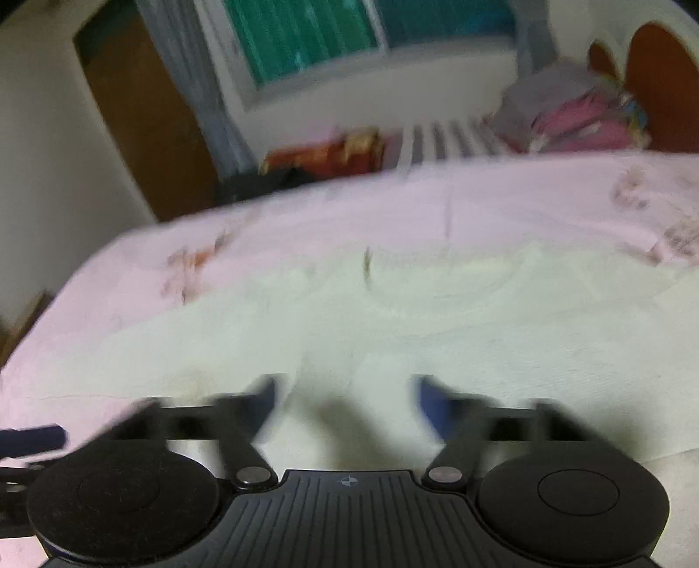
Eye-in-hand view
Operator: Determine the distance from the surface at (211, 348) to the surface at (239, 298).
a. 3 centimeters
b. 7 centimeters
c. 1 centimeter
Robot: b.
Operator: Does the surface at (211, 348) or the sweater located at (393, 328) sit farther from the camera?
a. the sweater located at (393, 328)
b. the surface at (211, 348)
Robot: b.
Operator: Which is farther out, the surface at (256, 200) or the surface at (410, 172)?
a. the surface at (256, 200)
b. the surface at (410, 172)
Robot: a.
